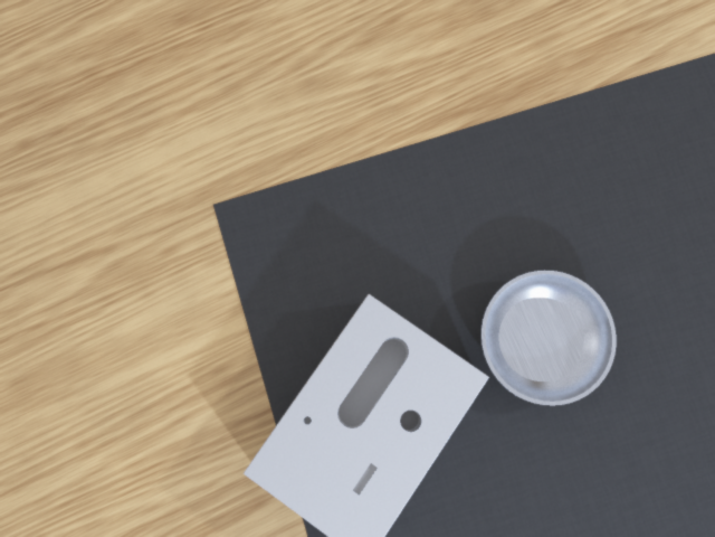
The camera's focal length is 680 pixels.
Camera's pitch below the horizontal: 80°
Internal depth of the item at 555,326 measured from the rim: 0.8 inches
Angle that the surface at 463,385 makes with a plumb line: 90°
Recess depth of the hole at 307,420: 0.2 inches
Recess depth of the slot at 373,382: 0.9 inches
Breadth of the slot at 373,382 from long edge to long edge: 0.7 inches
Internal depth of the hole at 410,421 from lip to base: 0.9 inches
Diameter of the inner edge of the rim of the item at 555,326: 3.4 inches
